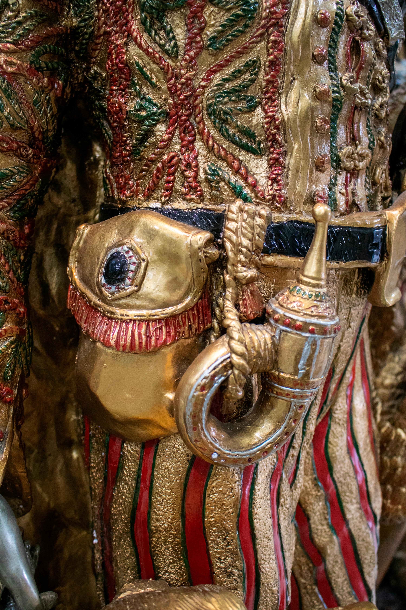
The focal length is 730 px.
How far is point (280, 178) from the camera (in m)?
0.363
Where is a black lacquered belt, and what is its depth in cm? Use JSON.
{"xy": [285, 235], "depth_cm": 36.3}
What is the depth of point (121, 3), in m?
0.363
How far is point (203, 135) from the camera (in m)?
0.364
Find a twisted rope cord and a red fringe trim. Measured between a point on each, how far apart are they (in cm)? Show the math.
Twisted rope cord: pixel (230, 307), depth ≈ 35.2 cm
Red fringe trim: pixel (138, 328), depth ≈ 35.9 cm
Gap across the image ≈ 4.6 cm
Depth gap = 35.9 − 35.2 = 0.7 cm
Distance = √(gap across the image² + depth gap²) = √(4.6² + 0.7²) = 4.7 cm
